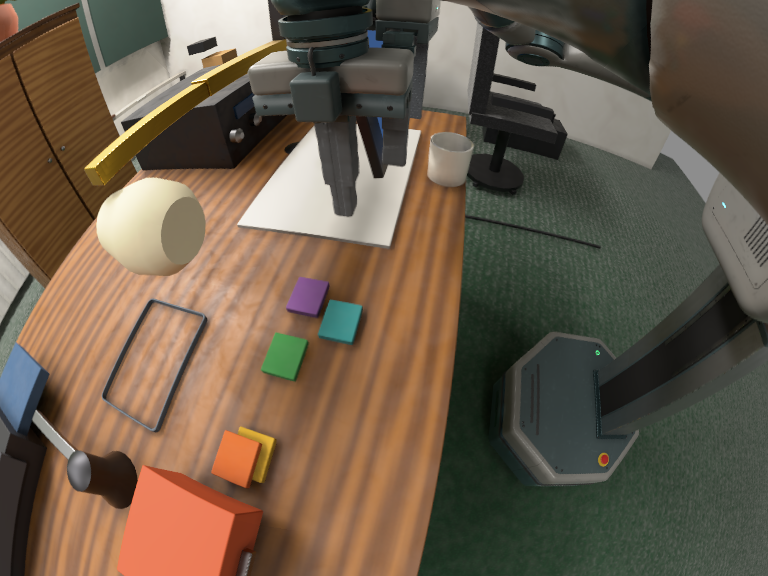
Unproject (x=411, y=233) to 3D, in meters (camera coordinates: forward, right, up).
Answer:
(0.553, 0.049, 0.096)

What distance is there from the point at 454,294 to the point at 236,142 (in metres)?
0.603

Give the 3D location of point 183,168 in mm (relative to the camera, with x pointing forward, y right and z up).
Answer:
(704, -550, 328)

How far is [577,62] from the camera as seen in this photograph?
1.180ft

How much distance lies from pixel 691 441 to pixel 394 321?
1.803 metres

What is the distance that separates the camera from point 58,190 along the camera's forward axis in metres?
0.965

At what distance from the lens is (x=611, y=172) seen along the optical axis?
228.0 cm

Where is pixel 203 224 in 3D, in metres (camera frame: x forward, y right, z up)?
(0.303, -0.198, 0.069)

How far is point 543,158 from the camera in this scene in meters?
2.273

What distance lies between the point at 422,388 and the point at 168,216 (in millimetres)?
352

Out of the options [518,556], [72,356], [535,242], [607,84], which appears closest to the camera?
[72,356]

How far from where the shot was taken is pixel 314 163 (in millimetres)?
674

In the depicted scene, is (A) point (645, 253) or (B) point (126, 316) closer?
(B) point (126, 316)

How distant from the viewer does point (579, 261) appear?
63.00 inches

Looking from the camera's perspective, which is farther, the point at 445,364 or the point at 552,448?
the point at 552,448

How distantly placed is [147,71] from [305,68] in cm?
413.9

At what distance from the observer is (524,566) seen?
751 millimetres

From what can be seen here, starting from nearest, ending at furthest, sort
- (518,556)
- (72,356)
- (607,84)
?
(72,356) → (518,556) → (607,84)

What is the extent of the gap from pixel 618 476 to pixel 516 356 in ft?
2.455

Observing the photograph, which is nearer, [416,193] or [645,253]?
[416,193]

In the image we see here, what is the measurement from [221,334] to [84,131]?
1.776m

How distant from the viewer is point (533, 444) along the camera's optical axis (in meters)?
0.813

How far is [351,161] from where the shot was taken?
0.276 m
